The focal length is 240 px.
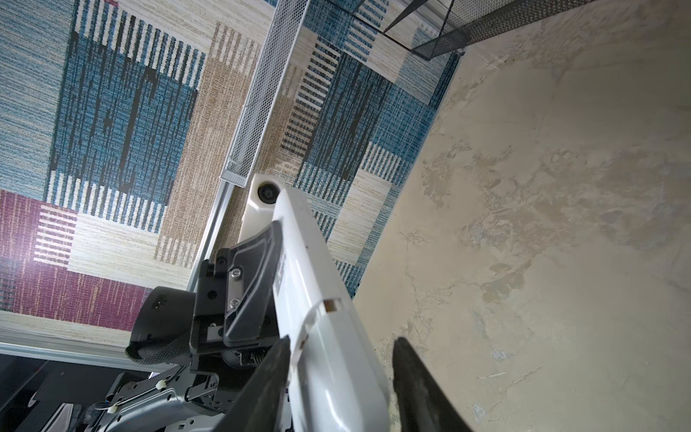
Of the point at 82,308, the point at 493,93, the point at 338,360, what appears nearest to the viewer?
the point at 338,360

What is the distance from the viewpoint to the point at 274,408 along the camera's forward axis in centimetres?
7.5

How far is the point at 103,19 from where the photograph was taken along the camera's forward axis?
454 mm

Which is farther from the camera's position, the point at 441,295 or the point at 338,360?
the point at 441,295

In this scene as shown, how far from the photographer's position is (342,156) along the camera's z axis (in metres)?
0.628

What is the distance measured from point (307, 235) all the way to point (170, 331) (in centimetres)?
18.2

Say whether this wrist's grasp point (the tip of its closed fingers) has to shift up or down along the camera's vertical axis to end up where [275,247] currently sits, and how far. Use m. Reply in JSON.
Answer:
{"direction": "up", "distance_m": 0.032}

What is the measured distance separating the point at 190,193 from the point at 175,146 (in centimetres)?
10.0

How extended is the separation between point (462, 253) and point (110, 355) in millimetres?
847

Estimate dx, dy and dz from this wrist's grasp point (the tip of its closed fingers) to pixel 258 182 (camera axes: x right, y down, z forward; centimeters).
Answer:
(-7.8, -7.7, 13.7)

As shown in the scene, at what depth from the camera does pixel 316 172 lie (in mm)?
626

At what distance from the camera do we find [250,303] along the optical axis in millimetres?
153

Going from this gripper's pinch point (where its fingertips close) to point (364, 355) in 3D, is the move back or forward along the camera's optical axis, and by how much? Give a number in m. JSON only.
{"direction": "back", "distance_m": 0.017}

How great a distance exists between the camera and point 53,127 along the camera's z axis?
48.1cm

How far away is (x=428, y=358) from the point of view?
0.380m

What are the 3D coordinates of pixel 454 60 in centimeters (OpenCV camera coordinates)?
(28.8, -36.7, 62.3)

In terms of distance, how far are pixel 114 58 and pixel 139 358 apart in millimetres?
547

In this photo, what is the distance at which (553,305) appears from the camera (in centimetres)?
25.4

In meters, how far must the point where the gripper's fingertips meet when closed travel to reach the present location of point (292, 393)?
0.031

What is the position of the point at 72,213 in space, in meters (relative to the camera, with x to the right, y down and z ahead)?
(-0.586, 0.001, 0.528)

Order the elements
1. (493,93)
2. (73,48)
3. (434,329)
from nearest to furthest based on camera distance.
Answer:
1. (434,329)
2. (493,93)
3. (73,48)

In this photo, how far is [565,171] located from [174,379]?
524mm

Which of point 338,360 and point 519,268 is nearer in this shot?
point 338,360

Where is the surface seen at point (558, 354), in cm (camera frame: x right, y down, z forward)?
(21.3, 13.0, 24.0)

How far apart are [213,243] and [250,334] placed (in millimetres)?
493

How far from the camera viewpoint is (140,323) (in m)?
0.210

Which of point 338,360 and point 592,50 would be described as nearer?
point 338,360
